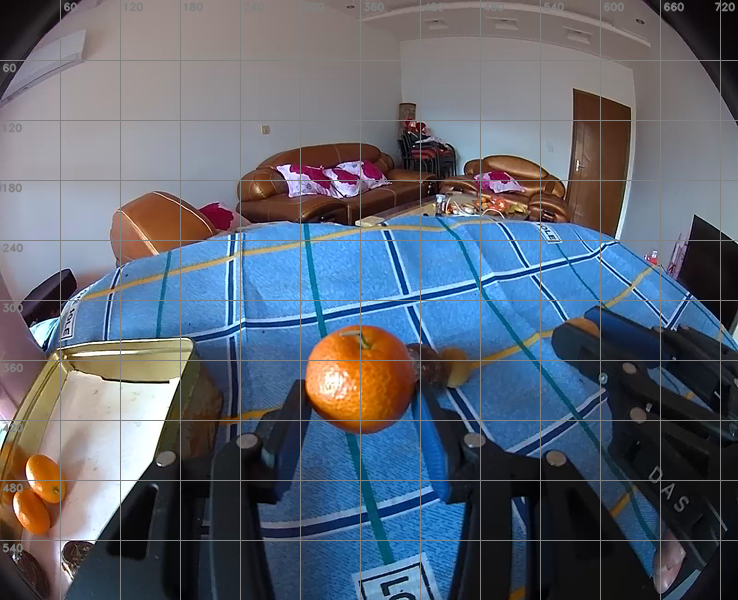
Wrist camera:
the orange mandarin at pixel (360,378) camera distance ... 97 millimeters
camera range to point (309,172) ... 2116 millimeters
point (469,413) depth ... 170 millimeters
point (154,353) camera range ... 167 millimeters
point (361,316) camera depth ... 237 millimeters
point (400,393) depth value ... 100 millimeters
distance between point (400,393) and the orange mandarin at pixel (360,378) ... 16 millimeters
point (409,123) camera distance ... 3296 millimeters
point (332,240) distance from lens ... 262 millimeters
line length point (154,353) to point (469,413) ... 229 millimeters
